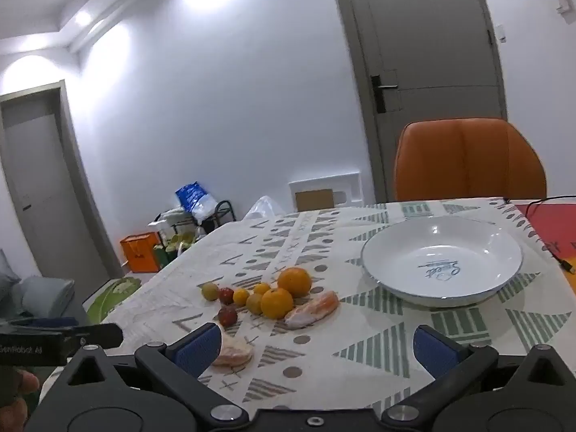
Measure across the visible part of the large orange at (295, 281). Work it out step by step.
Real size ≈ 4.1 cm
Edge pixels: (281, 272), (309, 289)
Size in pixels = √((309 - 281)² + (289 - 272)²) = 33 px
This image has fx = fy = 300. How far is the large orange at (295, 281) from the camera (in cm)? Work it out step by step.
Distance from the camera = focal length · real size / size in pixels = 300 · 4.1 / 33 = 37.3 cm
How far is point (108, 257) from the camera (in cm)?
233.0
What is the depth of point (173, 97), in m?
1.761
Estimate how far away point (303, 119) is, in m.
1.689
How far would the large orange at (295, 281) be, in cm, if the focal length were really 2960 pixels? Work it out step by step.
Distance from the camera = focal length · real size / size in pixels = 2960 · 4.1 / 33 = 367.8 cm
